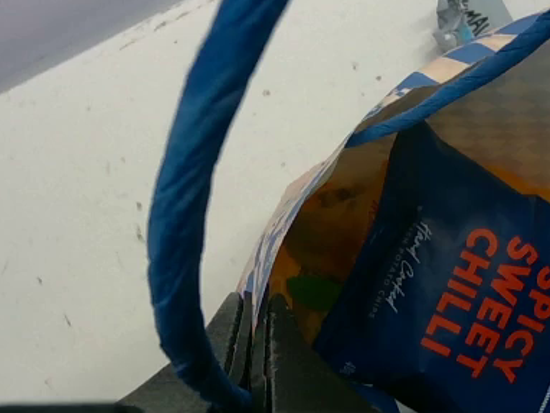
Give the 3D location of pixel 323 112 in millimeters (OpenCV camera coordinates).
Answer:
(46, -87, 534)

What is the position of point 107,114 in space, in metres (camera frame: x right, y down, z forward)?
(-0.166, -0.091, 0.566)

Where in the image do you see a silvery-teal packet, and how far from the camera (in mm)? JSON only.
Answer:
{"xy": [465, 17], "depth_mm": 559}

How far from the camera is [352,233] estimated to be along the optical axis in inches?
10.13

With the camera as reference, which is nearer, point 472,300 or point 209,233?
point 472,300

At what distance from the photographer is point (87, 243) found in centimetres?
50.1

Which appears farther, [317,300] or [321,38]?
[321,38]

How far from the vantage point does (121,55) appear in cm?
60.0

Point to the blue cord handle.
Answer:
(200, 177)

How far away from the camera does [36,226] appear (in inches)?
20.31

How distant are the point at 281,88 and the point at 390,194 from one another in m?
0.328

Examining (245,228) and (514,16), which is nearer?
(245,228)

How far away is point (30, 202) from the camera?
1.734 feet

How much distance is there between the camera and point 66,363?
45.2cm

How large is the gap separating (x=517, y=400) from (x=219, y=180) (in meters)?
0.339

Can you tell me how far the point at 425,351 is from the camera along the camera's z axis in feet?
0.744

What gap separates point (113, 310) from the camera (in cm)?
46.9

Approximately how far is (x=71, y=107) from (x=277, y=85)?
21.0cm

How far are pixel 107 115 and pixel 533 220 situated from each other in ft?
1.441
